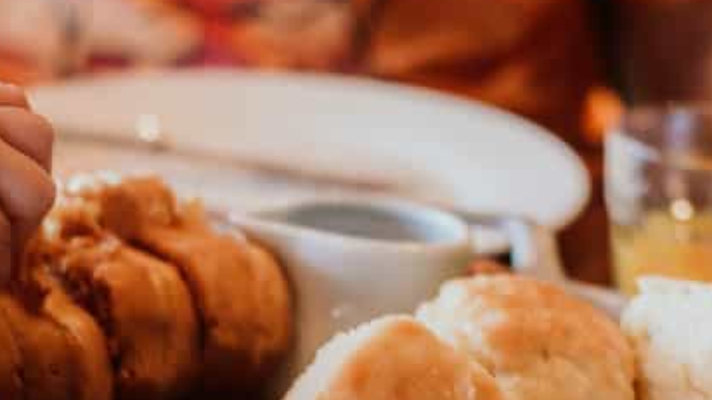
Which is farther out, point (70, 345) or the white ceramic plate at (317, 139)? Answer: the white ceramic plate at (317, 139)
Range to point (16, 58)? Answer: 105.0 cm
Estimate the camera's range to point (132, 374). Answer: 60.9 cm
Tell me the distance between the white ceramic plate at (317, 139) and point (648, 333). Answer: 32.9 cm
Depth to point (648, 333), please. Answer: 64.2 cm
